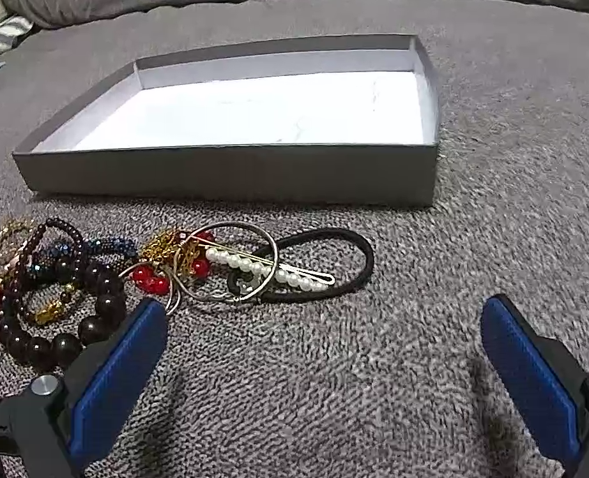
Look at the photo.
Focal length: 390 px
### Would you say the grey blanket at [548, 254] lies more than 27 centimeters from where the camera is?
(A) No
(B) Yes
(A)

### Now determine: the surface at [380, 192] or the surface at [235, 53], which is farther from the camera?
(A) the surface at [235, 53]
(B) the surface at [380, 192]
(A)

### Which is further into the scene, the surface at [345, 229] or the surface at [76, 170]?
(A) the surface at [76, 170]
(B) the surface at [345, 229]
(A)

